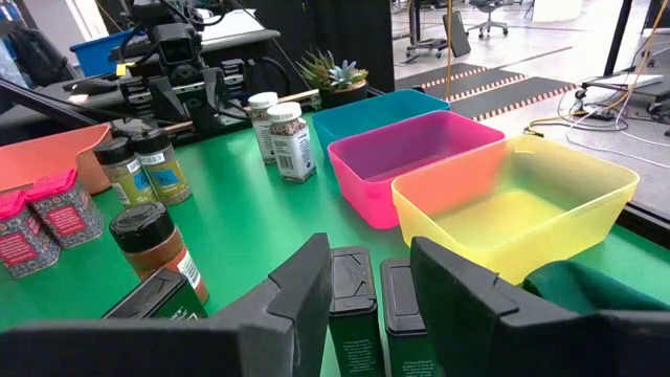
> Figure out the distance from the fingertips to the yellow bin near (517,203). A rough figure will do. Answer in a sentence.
The yellow bin near (517,203) is located 33 centimeters from the end effector's fingertips.
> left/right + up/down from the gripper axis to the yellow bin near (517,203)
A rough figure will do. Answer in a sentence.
The alignment correction needed for the yellow bin near (517,203) in the tool frame is 19 centimeters to the right and 9 centimeters down.
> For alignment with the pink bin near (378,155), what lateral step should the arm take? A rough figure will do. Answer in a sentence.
Lining my fingers up with the pink bin near (378,155) takes a sideways move of 4 centimeters to the right.
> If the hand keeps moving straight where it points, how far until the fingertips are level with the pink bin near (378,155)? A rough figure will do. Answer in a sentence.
To be level with the pink bin near (378,155), the gripper must still advance 36 centimeters.
